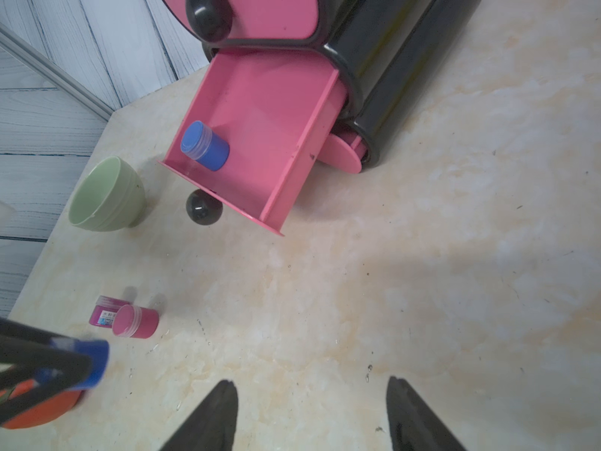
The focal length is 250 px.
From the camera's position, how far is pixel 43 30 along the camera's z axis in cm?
55.6

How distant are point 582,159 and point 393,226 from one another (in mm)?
135

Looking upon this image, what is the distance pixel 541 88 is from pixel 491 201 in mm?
104

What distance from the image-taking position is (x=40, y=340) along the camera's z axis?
0.171m

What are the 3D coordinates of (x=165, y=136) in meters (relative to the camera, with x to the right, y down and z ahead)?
(-0.252, -0.154, 0.495)

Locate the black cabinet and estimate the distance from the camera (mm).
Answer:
(405, 58), 214 mm

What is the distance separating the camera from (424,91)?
0.843ft

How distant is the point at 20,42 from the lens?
23.16 inches

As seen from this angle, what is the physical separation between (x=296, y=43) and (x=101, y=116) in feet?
2.522

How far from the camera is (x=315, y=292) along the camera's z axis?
0.741ft

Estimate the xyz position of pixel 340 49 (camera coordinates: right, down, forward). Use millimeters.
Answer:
(26, -104, 165)

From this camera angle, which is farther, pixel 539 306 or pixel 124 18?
pixel 124 18

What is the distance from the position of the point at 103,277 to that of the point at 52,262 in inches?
8.03

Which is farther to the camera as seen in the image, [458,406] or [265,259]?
[265,259]

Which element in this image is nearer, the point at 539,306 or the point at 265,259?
the point at 539,306

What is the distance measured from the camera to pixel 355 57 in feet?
0.563

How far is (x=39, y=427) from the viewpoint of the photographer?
0.331 metres

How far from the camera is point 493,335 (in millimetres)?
156
